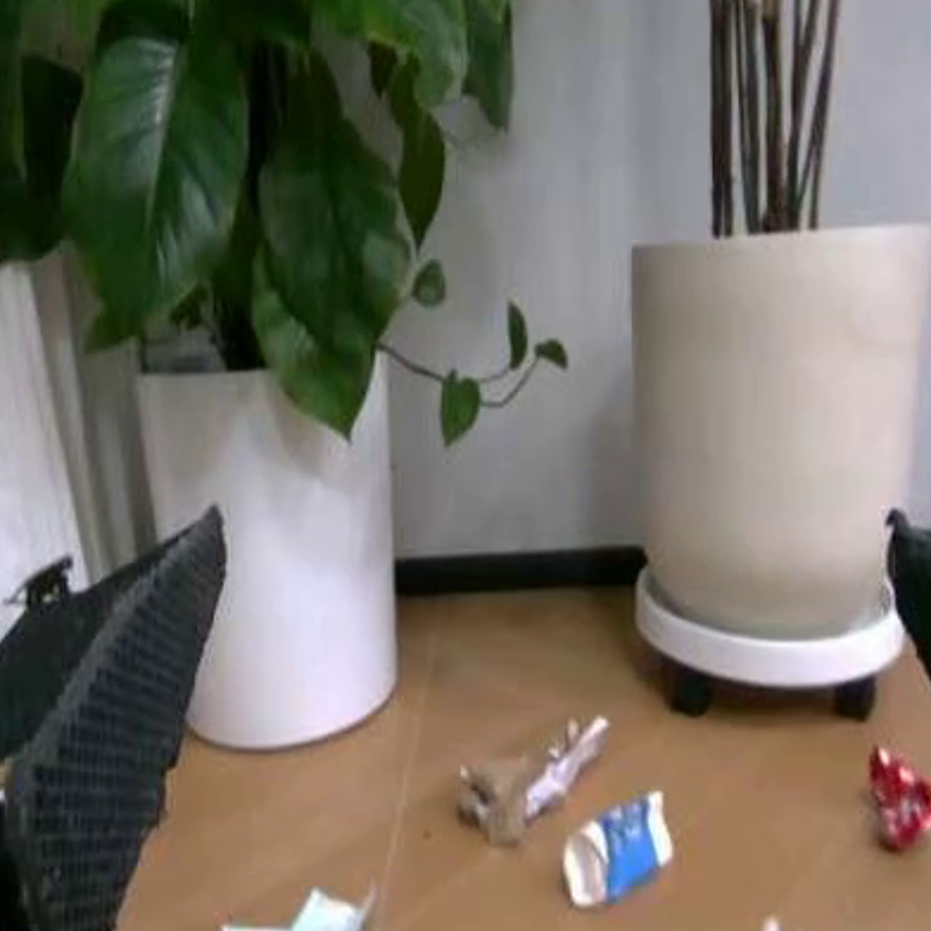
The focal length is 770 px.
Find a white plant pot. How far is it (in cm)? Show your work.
Location: (773, 340)
Endpoints: (637, 432), (910, 432)
Span in the image = 910 − 637 = 273 px
Real span ≈ 36.2 cm
Distance from the camera = focal length × real span / span in the image = 770 × 36.2 / 273 = 102.1 cm
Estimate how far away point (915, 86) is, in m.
1.371
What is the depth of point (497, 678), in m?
1.277
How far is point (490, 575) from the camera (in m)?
1.615
